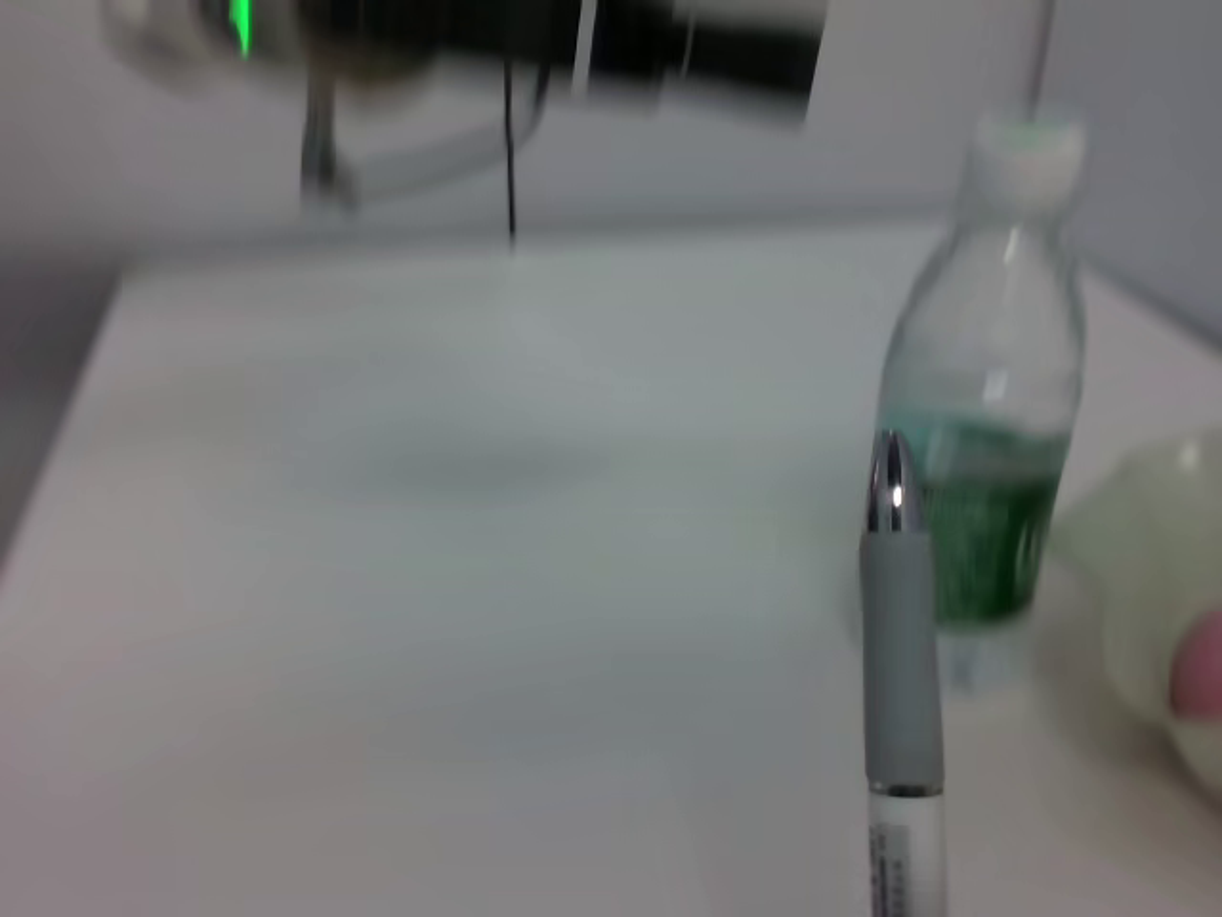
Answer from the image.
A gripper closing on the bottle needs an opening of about 5.7 centimeters.
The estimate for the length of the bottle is 15.8 centimeters.
